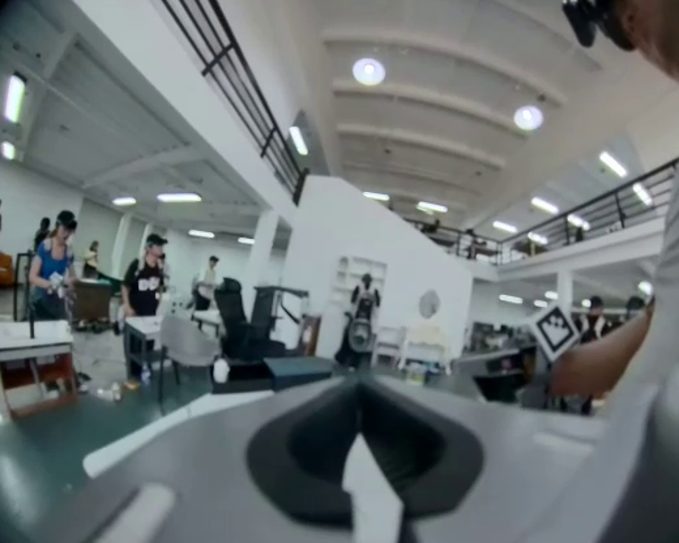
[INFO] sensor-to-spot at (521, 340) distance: 22 cm
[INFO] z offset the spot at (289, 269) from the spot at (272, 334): 141 cm
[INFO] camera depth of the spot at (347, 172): 747 cm
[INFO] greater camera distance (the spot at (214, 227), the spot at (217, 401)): The spot at (214, 227)
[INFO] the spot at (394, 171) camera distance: 672 cm
